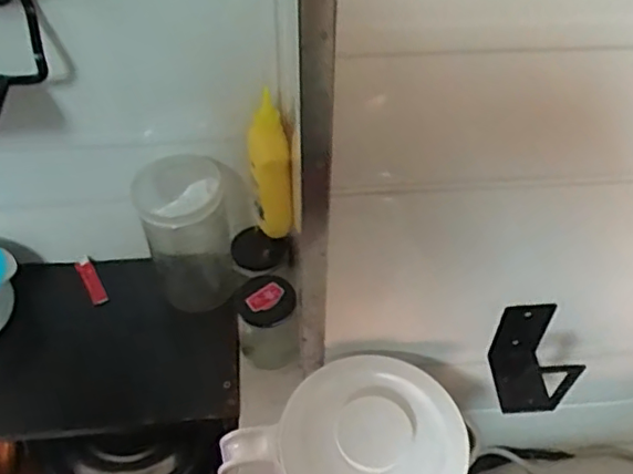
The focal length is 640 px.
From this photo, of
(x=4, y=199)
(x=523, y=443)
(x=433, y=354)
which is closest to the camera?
(x=433, y=354)

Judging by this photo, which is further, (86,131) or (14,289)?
(14,289)

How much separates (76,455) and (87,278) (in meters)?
0.260

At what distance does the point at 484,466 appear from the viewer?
656 mm

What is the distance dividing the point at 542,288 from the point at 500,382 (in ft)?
0.287

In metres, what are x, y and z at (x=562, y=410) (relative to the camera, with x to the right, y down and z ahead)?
(0.235, 0.165, 0.608)

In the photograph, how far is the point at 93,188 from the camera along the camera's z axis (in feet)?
2.347

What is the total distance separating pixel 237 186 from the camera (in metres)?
0.721

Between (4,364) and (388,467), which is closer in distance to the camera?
(388,467)

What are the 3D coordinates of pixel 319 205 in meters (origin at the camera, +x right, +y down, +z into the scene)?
(0.002, -0.019, 0.380)

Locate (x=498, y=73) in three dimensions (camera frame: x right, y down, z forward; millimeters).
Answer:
(93, -83, 326)

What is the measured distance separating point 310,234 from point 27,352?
0.544 meters

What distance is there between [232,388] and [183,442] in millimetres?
179

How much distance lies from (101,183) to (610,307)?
0.528 meters

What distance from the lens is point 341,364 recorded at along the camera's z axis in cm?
48.7

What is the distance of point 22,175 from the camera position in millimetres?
702

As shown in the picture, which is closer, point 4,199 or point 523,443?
point 523,443

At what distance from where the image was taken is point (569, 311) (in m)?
0.483

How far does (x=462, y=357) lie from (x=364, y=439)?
124 millimetres

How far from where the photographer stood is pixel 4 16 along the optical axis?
553 mm

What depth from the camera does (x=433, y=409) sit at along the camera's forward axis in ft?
1.511

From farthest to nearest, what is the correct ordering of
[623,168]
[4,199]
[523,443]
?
[4,199], [523,443], [623,168]

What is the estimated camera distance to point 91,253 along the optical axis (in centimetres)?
81.6
